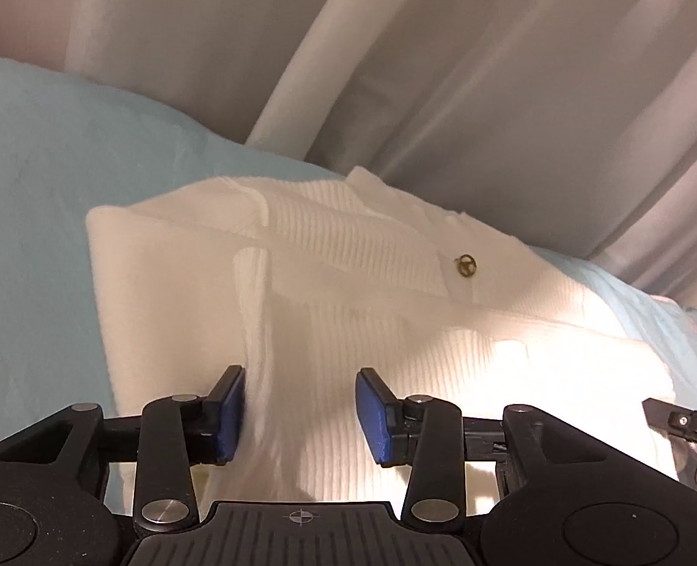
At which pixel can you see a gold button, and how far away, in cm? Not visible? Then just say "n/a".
x=466, y=266, 30.5 centimeters
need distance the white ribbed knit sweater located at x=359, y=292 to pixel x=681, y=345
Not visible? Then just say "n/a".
Close to 45.9 centimeters.
